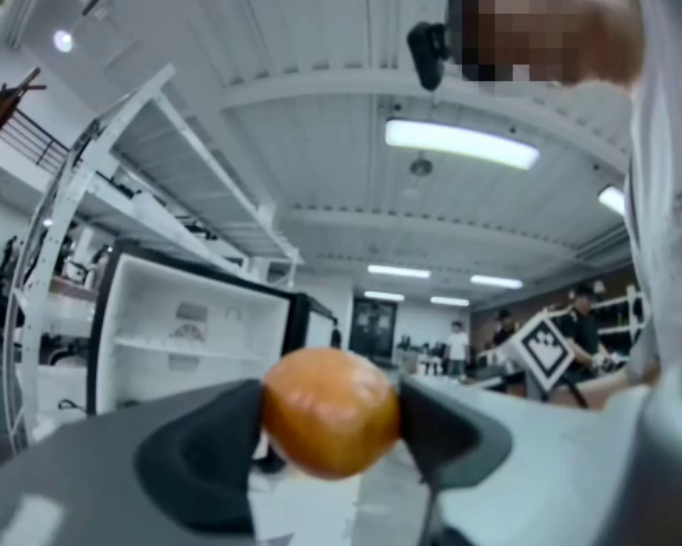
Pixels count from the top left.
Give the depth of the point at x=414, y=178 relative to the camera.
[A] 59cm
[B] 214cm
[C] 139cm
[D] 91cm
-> B
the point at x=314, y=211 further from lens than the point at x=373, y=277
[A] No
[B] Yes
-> A
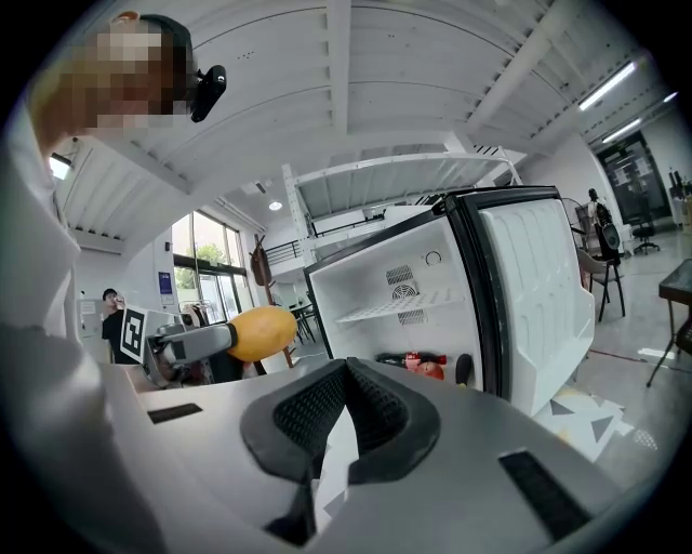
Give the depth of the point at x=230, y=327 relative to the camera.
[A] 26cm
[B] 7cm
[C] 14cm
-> C
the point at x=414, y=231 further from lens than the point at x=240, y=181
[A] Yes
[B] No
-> B
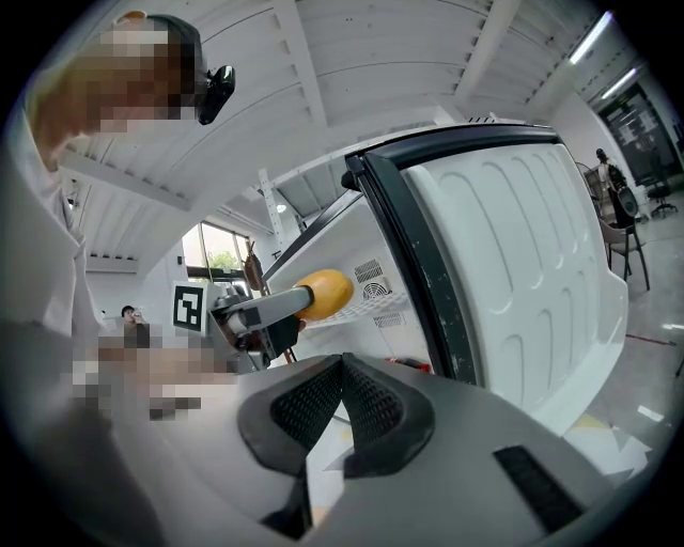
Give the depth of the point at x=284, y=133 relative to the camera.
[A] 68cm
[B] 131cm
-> B
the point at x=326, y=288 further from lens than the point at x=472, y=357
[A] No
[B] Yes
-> B
